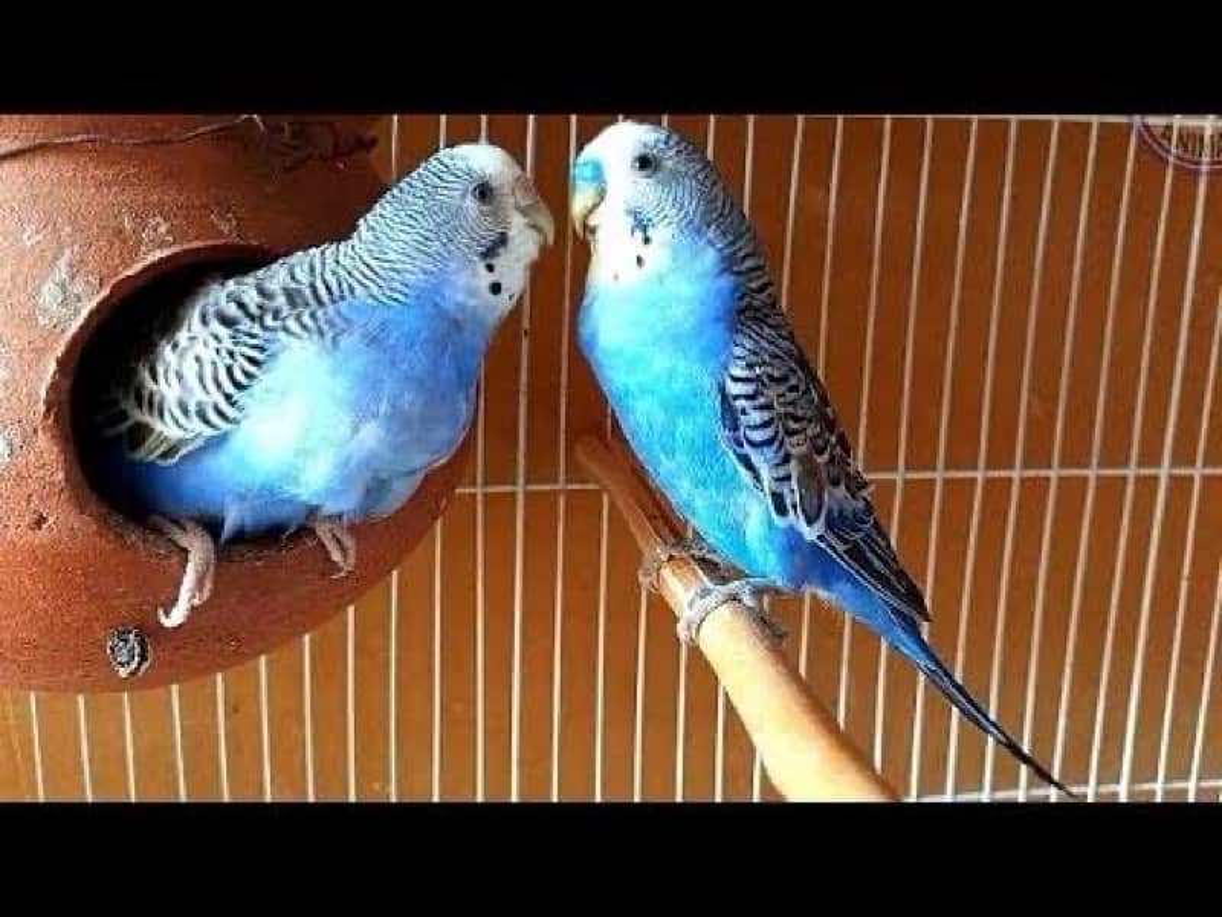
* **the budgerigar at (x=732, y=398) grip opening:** 4.8 centimeters
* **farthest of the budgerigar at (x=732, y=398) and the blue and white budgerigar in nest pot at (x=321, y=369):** the budgerigar
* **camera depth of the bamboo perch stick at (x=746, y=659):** 48.1 centimeters
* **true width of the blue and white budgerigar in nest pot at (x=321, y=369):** 5.8 centimeters
